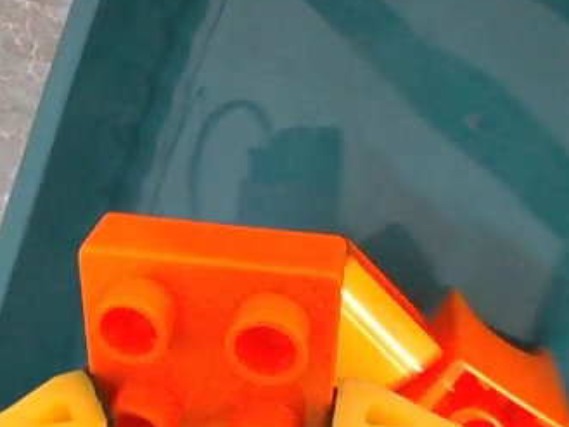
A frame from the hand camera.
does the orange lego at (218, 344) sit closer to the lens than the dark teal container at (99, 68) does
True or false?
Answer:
True.
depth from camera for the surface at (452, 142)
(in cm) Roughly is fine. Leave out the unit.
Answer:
20
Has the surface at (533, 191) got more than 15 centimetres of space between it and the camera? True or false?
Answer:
True.
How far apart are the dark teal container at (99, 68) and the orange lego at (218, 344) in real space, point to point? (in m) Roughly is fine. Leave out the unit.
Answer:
0.09
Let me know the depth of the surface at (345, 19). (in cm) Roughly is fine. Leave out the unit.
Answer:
20
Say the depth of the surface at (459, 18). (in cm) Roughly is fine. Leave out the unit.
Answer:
20
